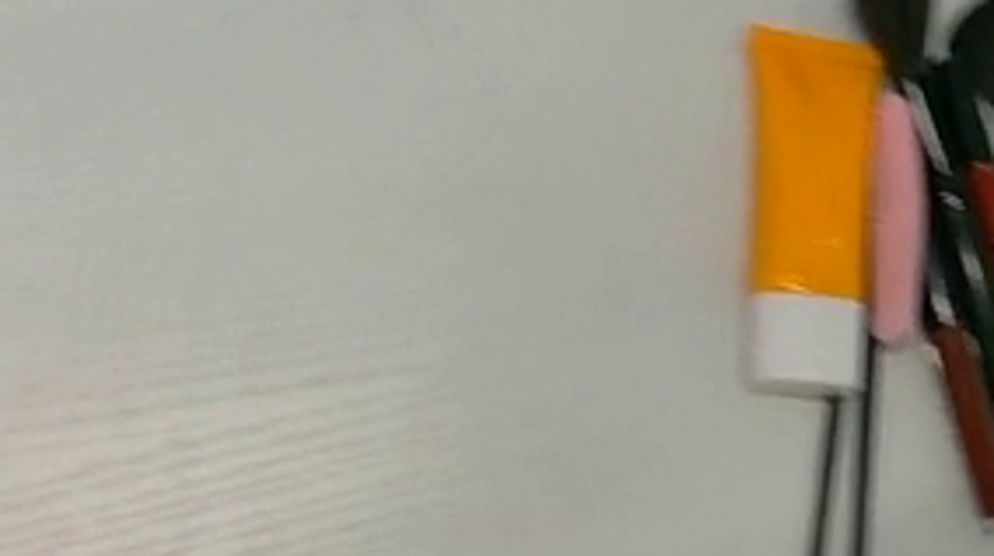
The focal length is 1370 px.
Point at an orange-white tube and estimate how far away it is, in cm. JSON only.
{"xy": [813, 82], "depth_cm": 42.9}
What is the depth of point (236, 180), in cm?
38.7
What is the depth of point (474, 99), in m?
0.408
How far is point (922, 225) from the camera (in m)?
0.429
